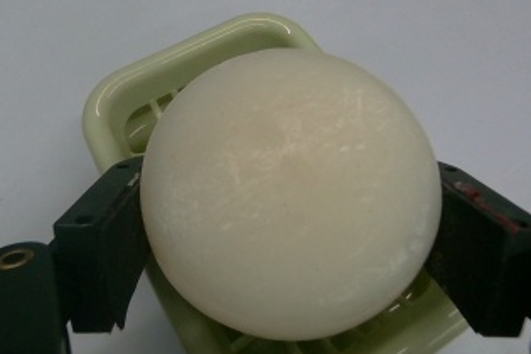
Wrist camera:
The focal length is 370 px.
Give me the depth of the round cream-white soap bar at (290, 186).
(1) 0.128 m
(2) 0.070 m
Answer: (2)
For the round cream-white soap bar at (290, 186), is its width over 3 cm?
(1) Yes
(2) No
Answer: (1)
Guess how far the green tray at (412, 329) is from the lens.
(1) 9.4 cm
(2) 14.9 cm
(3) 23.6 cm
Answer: (1)
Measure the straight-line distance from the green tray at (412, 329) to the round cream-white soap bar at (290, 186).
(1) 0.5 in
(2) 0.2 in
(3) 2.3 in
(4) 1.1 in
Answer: (3)
